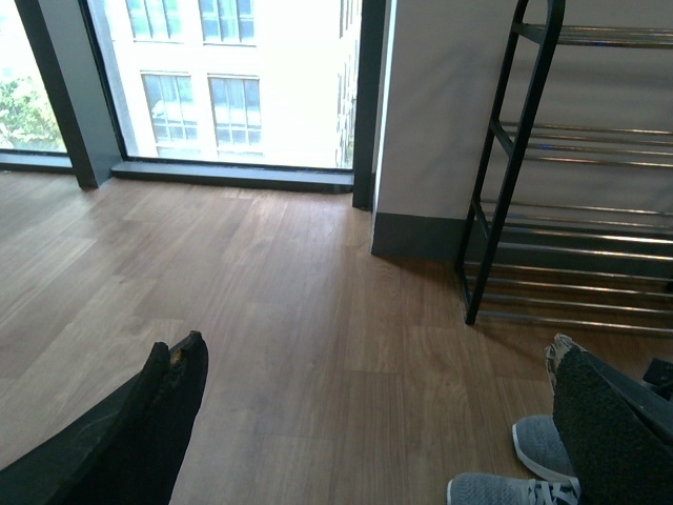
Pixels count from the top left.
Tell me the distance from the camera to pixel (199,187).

138.8 cm

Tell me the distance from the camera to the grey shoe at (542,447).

58.9 cm

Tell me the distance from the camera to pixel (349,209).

125.3 cm

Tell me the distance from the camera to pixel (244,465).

60.2 cm

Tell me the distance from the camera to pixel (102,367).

73.8 cm

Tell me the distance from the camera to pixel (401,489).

57.6 cm

